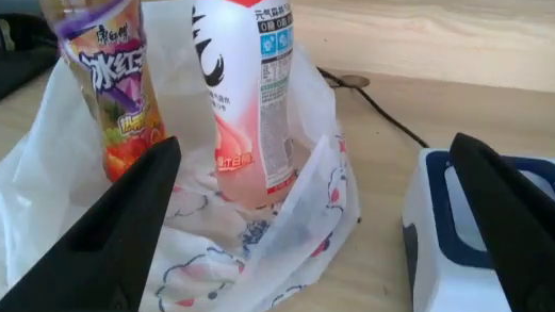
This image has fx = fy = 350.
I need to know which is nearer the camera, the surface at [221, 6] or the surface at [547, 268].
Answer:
the surface at [547, 268]
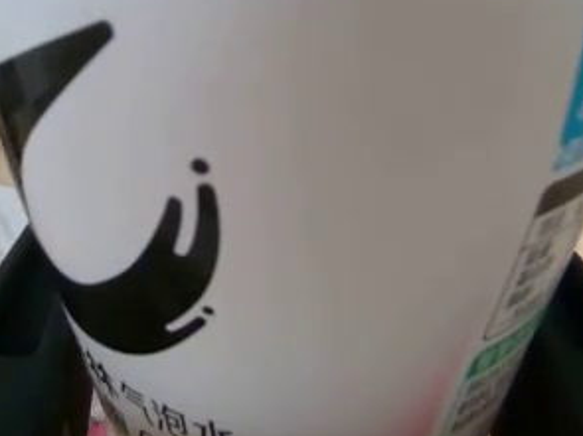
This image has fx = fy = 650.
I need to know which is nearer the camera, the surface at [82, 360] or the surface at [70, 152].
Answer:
the surface at [70, 152]
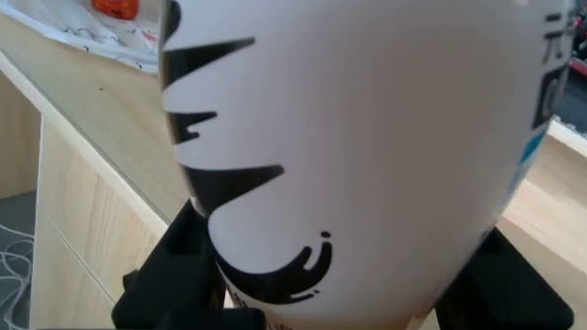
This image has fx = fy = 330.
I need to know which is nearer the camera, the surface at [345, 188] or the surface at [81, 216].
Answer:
the surface at [345, 188]
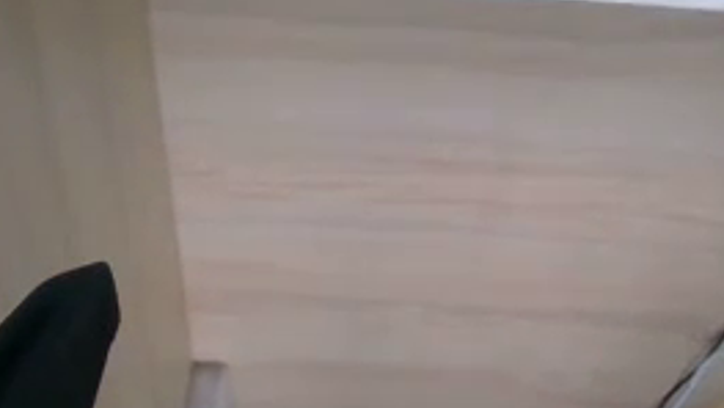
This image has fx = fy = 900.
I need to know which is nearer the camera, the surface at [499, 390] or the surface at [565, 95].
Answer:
the surface at [565, 95]
